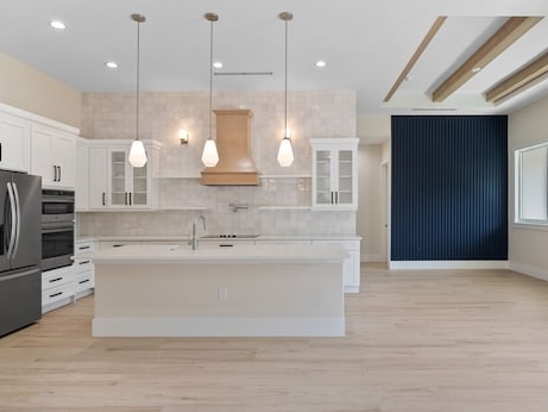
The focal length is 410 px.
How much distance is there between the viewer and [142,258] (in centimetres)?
373

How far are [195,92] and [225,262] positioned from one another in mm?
3375

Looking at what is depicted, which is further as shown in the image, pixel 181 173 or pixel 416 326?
pixel 181 173

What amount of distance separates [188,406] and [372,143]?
22.6 feet

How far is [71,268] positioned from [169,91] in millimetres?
2811

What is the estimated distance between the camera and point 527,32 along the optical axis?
4.07 m

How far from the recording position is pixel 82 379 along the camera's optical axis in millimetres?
2991

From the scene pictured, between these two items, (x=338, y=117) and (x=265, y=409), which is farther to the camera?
(x=338, y=117)

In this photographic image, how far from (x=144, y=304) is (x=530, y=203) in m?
6.53

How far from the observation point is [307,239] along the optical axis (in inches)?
226

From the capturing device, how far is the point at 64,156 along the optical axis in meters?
5.17

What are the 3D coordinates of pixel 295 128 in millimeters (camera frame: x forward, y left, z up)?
(6090, -332, 1162)

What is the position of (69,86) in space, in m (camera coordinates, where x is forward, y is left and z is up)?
(6.10, 2.88, 1.70)

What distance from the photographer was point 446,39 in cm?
456

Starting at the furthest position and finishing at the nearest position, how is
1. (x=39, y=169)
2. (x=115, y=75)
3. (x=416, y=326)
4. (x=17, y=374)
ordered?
(x=115, y=75)
(x=39, y=169)
(x=416, y=326)
(x=17, y=374)

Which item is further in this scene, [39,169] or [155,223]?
[155,223]

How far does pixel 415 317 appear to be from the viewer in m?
4.27

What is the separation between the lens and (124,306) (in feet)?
12.9

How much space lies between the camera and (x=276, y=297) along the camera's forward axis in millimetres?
3818

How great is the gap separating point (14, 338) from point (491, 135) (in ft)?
25.2

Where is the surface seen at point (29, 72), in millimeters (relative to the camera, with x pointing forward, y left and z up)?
(5340, 2993, 1650)

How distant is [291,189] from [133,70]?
2653 mm

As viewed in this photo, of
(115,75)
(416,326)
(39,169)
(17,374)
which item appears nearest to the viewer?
(17,374)
